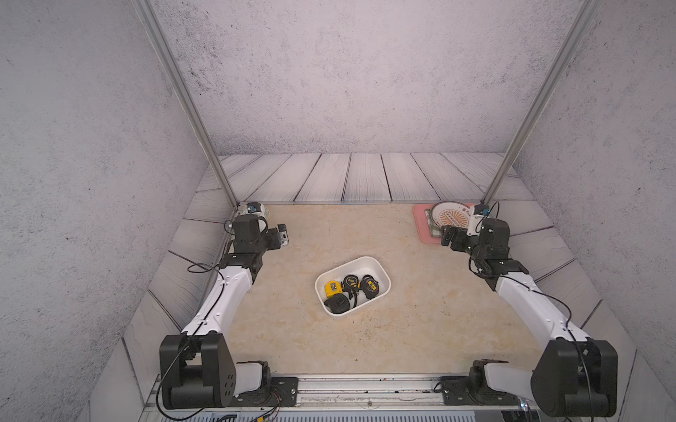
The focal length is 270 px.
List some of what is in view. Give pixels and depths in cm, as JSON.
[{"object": "white plastic storage box", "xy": [367, 265], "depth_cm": 96.8}, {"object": "large black tape measure", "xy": [339, 303], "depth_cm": 87.9}, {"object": "black yellow tape measure", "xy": [370, 287], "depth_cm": 91.8}, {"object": "round black tape measure", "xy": [351, 283], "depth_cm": 93.0}]
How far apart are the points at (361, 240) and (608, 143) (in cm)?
79.6
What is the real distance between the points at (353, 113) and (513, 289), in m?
0.746
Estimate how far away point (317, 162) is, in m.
1.121
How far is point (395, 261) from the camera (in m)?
1.040
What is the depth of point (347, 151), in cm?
108.0
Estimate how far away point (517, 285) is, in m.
0.547
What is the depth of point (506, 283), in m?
0.565
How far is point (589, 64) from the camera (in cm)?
73.5
